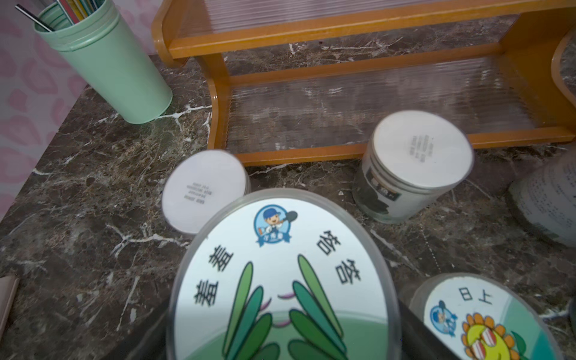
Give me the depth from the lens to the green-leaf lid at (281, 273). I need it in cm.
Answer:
about 7.3 centimeters
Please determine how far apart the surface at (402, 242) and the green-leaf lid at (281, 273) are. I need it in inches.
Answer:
about 9.0 inches
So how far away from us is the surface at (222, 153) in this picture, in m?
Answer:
about 0.210 meters
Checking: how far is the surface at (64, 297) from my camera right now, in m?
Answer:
about 0.258 meters
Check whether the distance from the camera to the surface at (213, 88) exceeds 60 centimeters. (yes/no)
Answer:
no
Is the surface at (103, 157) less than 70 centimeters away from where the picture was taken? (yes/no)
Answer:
yes
